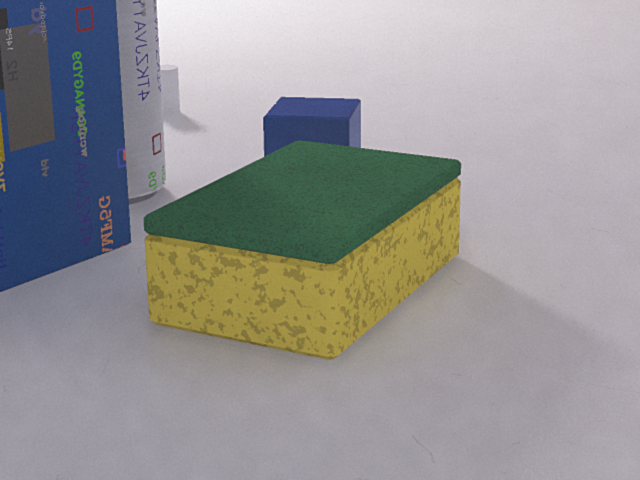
Query: The sponge @ 302,246 — depth? [centimeters] Format: JSON
Result: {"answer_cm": 38.3}
Query: How far from the camera would you say the point at 596,106 is? [centimeters] Format: JSON
Result: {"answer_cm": 71.6}
Query: Find the distance between the point at 136,59 and the camera. [centimeters] Format: JSON
Result: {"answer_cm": 52.8}
Query: Estimate the true distance between the point at 136,59 and the point at 335,117. [centimeters] Format: JSON
Result: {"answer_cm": 8.8}
Query: For this photo, is the point at 99,6 or the point at 335,117 closer to the camera? Format: JSON
Result: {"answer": "point at 99,6"}
Query: Tell me the distance between the point at 596,106 and the sponge @ 302,246. [centimeters] Format: JSON
Result: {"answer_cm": 37.9}
